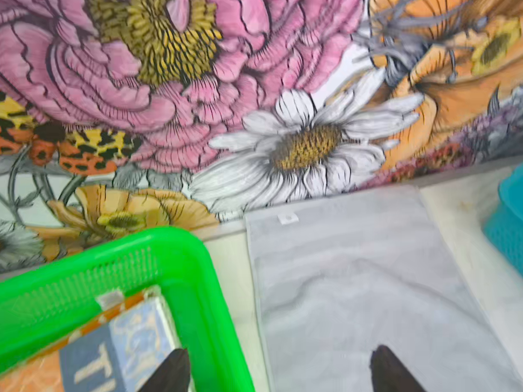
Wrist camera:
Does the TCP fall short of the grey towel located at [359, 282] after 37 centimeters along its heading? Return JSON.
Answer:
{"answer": false}
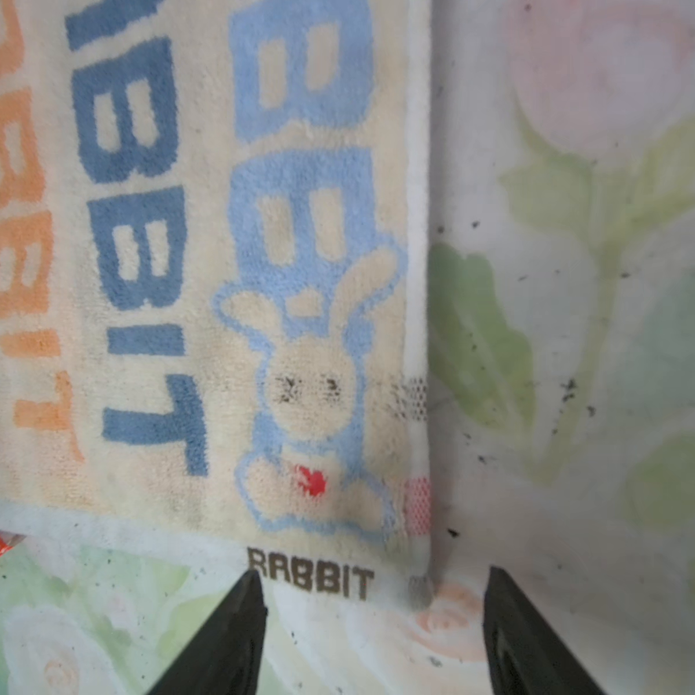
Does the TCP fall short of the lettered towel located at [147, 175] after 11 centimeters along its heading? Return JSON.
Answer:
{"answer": false}
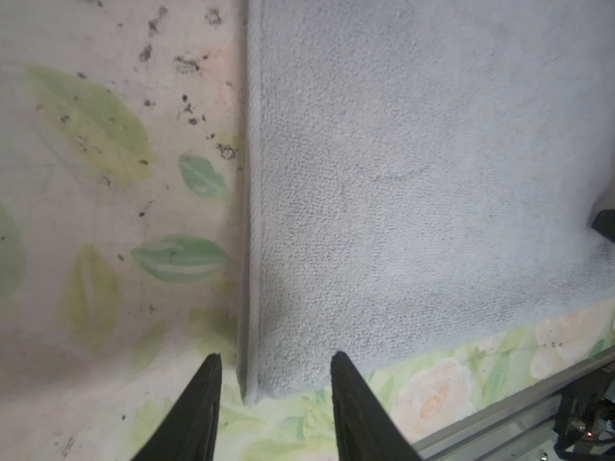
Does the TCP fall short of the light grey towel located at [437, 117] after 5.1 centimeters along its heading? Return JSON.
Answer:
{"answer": true}
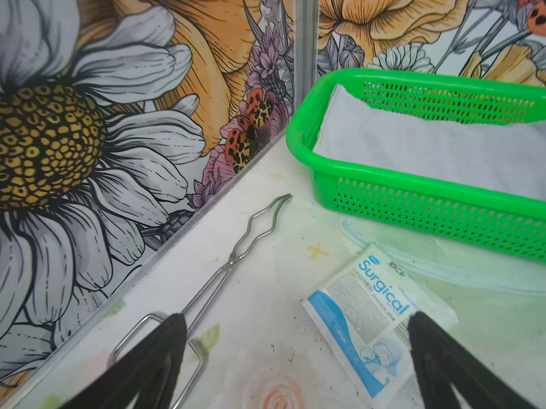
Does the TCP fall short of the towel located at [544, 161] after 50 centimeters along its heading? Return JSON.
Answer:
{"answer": false}
